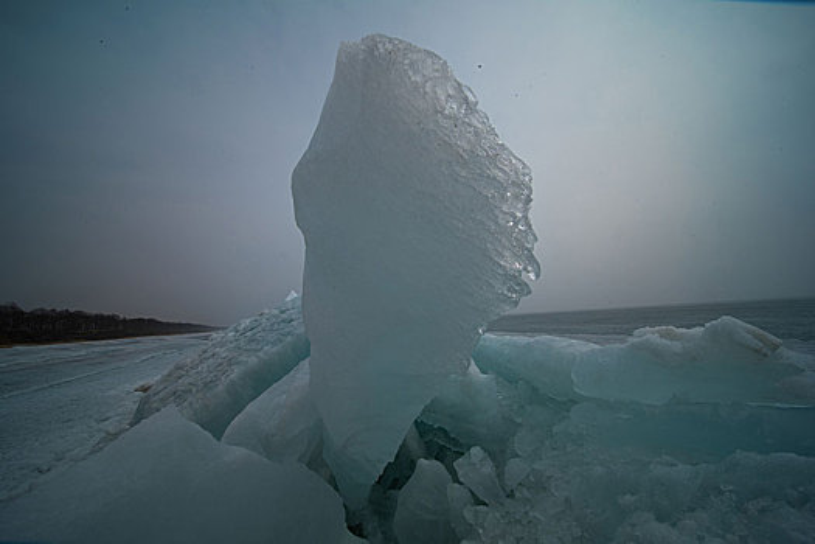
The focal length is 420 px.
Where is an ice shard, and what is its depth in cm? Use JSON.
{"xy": [399, 246], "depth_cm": 113.0}
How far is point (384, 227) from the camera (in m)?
1.136
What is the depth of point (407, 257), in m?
1.127
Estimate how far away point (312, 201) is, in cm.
118.7
